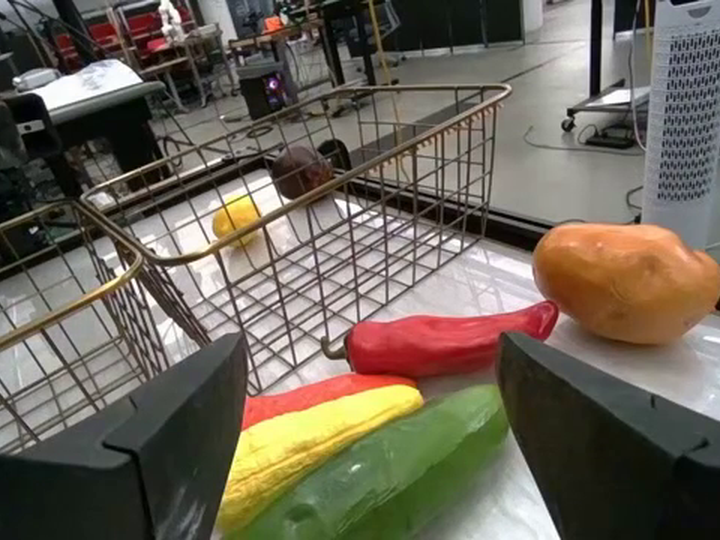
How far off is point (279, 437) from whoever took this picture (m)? 0.235 metres
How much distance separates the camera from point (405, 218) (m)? 0.512 metres
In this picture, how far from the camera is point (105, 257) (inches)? 24.1 inches
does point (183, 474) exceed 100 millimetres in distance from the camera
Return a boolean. false
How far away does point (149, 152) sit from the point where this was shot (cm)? 114.2 centimetres
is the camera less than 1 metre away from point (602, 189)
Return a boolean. false
